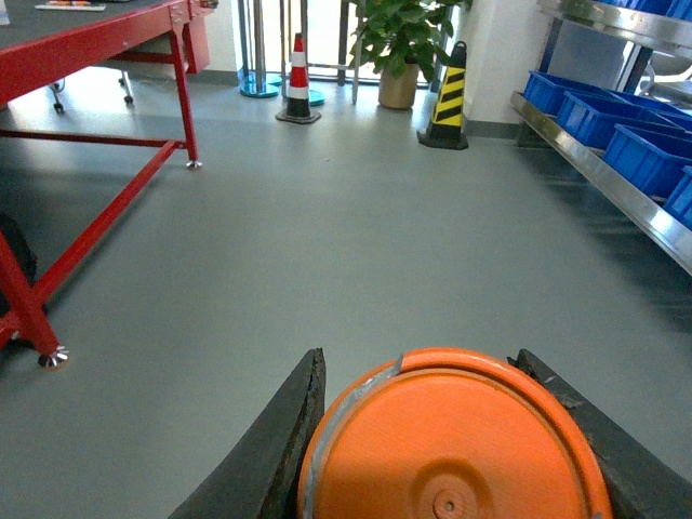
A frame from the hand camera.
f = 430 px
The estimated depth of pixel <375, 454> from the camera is 65 millimetres.
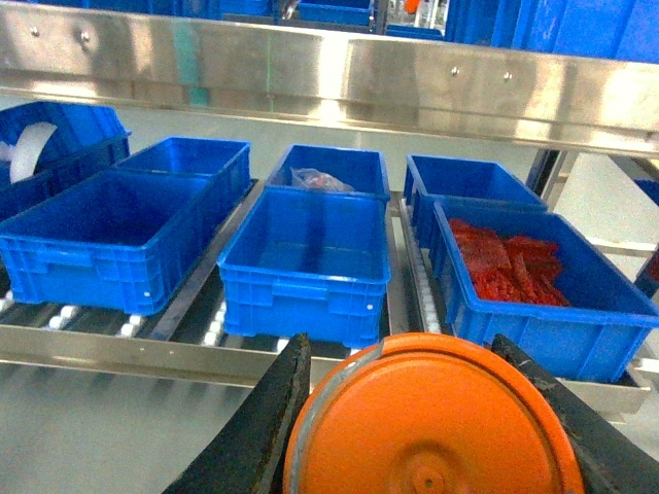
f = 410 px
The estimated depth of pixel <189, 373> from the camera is 805 millimetres.
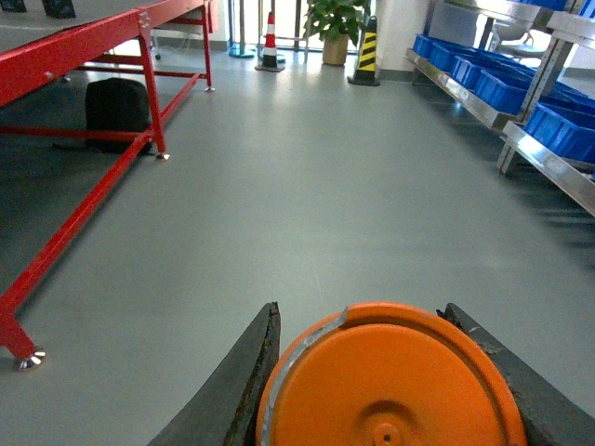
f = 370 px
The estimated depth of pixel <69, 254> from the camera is 1553 millimetres.
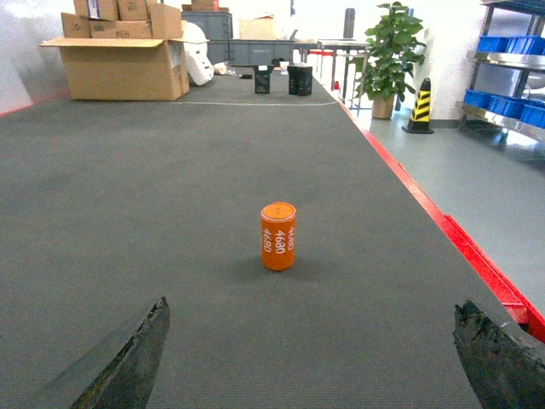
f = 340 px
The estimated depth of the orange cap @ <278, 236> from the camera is 430 millimetres.
